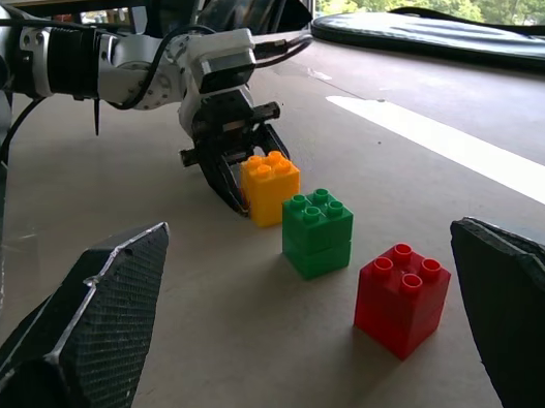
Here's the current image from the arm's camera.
**Question:** Which is the far one, pixel 129,339 or pixel 316,367?
1. pixel 316,367 2. pixel 129,339
**Answer:** 1

**Question:** I'm trying to tell which is farther from the camera, pixel 170,347 or pixel 453,81.
1. pixel 453,81 2. pixel 170,347
**Answer:** 1

**Question:** Any idea how far pixel 392,195 is from pixel 316,367?
1. 58mm 2. 165mm 3. 98mm 4. 278mm
**Answer:** 2

**Question:** From this vantage point, how far off is pixel 294,19?
1. 1093mm 2. 405mm 3. 665mm
**Answer:** 1

**Question:** Figure out whether pixel 34,153 or pixel 392,195 is nearer the camera.
1. pixel 392,195 2. pixel 34,153
**Answer:** 1

**Question:** Pixel 170,347 from pixel 129,339, distance?
1. 40mm 2. 73mm 3. 136mm
**Answer:** 3

